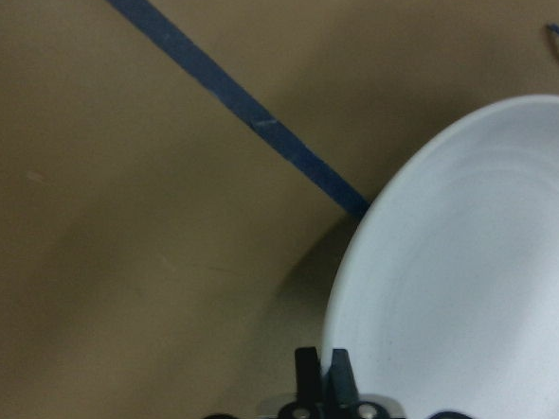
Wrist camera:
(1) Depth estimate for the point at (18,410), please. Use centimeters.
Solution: 20.0 cm
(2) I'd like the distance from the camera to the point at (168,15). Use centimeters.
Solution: 16.5 cm
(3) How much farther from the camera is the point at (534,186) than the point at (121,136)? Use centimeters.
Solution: 2.7 cm
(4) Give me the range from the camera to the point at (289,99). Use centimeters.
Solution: 18.3 cm
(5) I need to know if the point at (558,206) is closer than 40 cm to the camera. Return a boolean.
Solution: True
